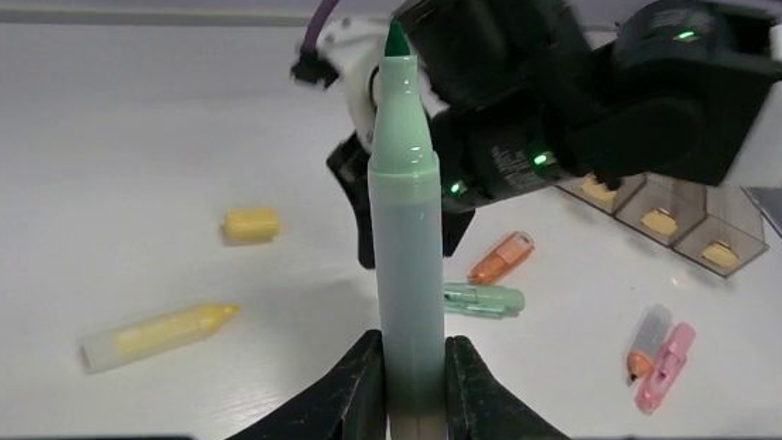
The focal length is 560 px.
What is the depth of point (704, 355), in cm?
57.0
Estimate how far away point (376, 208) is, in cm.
10.4
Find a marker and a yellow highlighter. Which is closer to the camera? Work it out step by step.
Marker: at (405, 187), depth ≈ 10.0 cm
Yellow highlighter: at (132, 343), depth ≈ 36.8 cm
Depths: 10.0 < 36.8
Closer: marker
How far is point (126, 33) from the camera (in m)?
0.526
